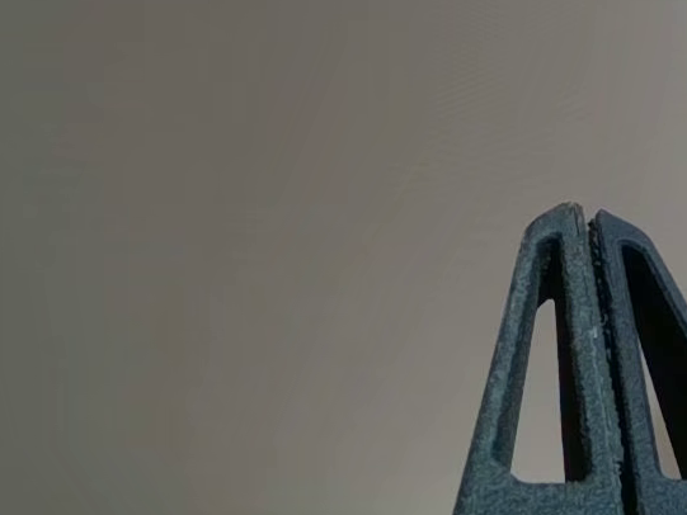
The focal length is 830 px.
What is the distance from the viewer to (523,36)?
19.40 inches

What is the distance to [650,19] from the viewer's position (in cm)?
47.2

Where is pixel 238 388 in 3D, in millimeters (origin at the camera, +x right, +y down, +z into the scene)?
(-85, 112, 737)

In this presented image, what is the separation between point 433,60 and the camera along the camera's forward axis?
51.4cm

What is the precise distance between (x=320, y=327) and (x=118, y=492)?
1.054ft

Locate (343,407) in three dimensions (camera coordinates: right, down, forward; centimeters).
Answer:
(0.3, 13.1, 73.7)

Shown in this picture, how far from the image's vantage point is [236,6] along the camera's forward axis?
0.514 m

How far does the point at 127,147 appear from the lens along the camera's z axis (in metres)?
0.593

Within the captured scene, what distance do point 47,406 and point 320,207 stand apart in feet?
1.137

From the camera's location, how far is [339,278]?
2.103ft

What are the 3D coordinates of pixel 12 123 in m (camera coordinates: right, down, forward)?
(-0.210, -0.088, 0.596)

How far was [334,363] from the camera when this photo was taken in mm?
703

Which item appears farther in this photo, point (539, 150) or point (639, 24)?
point (539, 150)

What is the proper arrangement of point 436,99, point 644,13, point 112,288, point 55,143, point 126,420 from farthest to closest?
point 126,420
point 112,288
point 55,143
point 436,99
point 644,13

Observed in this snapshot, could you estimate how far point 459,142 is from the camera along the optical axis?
549 mm

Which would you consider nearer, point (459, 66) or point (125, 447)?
point (459, 66)

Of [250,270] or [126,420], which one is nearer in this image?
[250,270]

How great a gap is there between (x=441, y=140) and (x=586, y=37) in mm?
117

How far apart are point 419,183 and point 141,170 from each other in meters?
0.189

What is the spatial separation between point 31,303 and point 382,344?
273 millimetres

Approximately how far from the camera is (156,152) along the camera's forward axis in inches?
23.31

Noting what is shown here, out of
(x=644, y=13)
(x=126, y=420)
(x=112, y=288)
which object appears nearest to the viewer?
(x=644, y=13)

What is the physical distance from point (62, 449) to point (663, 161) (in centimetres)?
60.3
